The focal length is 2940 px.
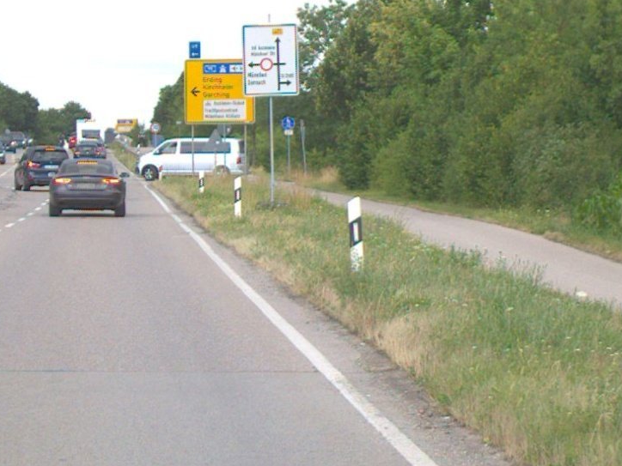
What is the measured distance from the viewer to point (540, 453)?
46.9ft

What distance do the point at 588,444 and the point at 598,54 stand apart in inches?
2174

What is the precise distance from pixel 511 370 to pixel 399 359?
4373mm

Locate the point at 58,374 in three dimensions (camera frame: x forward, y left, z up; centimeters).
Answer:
(1973, 169, -95)

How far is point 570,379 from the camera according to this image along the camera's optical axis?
1646 centimetres

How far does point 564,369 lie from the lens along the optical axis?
1734cm

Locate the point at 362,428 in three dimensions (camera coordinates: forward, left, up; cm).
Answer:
(1637, -29, -108)

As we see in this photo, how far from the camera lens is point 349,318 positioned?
86.1 feet

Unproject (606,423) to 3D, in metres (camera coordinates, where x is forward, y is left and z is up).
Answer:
(13.96, -1.39, -0.89)

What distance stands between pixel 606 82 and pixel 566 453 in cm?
5824

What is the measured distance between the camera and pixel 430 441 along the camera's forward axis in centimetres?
1567

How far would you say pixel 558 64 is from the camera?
75.1 meters

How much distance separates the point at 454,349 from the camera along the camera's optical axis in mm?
19623

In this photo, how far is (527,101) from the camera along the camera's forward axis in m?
76.0

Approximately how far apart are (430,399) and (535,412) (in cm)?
317

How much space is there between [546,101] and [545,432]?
61945 mm

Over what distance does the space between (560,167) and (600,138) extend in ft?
6.66

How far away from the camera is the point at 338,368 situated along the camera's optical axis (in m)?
20.7
